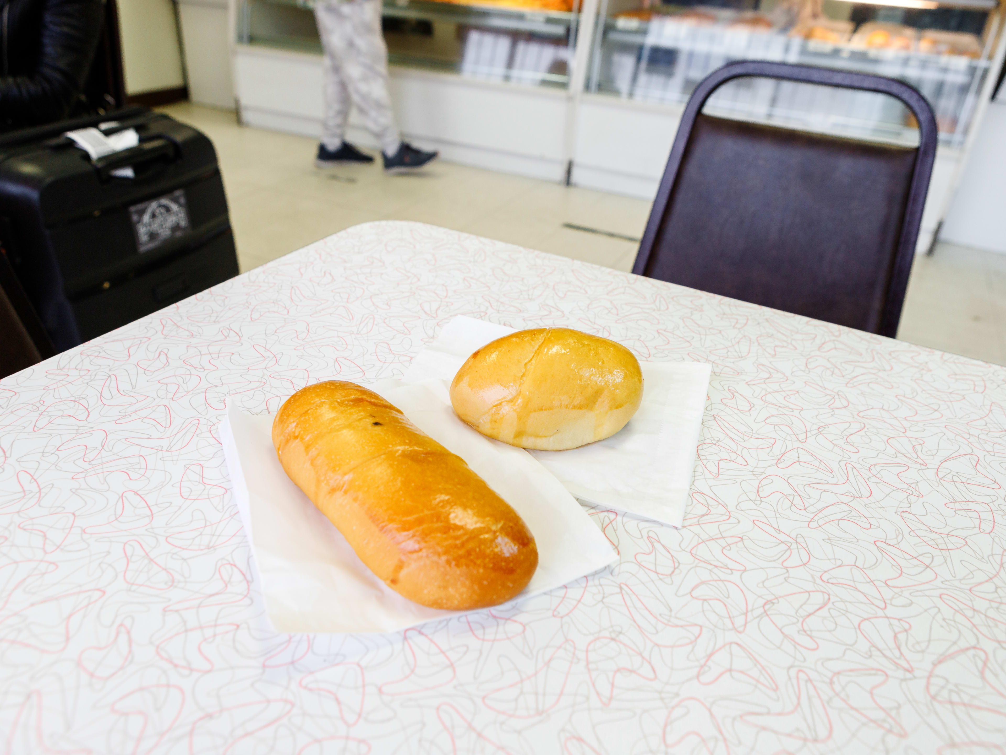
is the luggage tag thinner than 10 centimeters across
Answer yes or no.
Yes

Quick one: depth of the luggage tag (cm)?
115.1 centimeters

